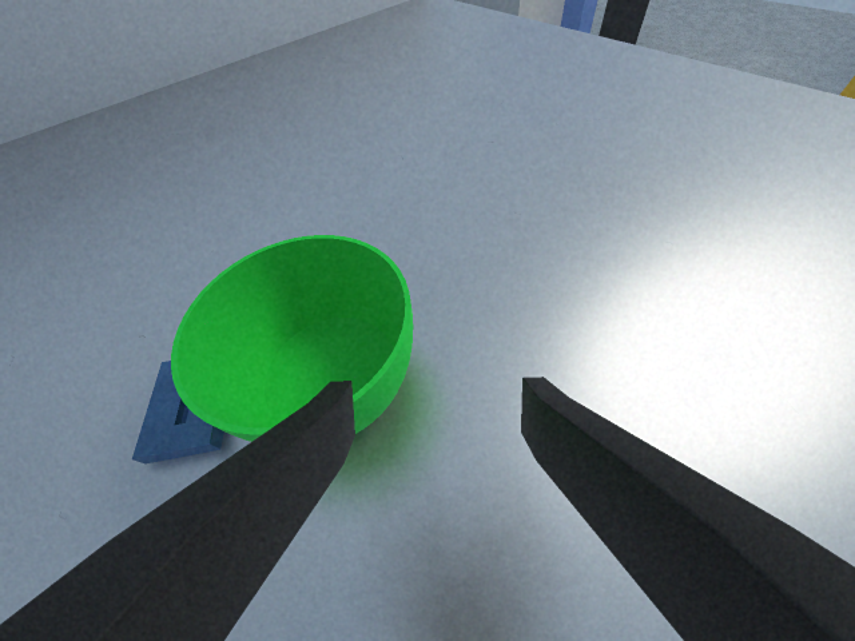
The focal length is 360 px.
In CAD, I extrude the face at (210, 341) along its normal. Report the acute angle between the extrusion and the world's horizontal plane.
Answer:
7 deg
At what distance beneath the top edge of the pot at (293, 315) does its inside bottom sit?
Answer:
0.067m
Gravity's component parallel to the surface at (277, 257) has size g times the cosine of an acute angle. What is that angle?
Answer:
2 deg
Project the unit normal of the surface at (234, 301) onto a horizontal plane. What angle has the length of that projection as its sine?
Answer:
84 deg
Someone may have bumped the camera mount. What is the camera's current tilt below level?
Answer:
55 deg
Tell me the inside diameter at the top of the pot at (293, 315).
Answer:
0.123m
